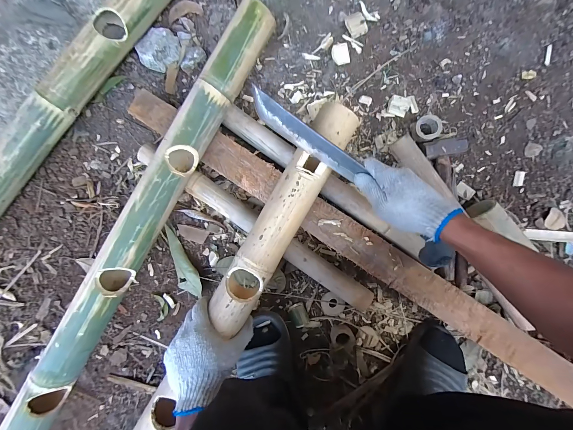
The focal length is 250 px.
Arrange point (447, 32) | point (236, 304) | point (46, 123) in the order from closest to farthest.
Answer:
1. point (236, 304)
2. point (46, 123)
3. point (447, 32)

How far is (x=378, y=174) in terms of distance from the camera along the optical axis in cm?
37.0

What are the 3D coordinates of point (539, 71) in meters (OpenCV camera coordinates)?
(0.493, -0.281, 0.493)

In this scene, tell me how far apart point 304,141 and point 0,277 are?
67.9cm

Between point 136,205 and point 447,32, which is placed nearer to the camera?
point 136,205

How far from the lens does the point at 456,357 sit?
18.76 inches

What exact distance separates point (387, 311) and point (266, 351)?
0.255 meters

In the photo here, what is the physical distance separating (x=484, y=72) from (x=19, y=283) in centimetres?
104.6

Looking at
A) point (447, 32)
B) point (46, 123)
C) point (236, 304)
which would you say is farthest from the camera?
point (447, 32)

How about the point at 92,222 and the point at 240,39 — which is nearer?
the point at 240,39

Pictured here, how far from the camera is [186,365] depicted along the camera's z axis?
374mm

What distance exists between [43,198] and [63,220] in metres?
0.057

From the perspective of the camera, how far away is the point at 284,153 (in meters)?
0.495

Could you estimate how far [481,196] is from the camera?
20.06 inches

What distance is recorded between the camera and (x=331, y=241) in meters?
0.475

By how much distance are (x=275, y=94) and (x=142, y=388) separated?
26.58 inches

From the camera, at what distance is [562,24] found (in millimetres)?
479

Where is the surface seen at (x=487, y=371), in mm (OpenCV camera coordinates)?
(408, 318, 513)

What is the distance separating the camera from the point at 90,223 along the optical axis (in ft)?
1.725

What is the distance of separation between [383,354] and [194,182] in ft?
1.652

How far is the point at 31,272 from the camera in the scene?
52.9 cm

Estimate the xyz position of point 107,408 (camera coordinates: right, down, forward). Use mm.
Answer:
(-378, 406, 532)

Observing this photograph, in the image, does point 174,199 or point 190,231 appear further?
point 190,231
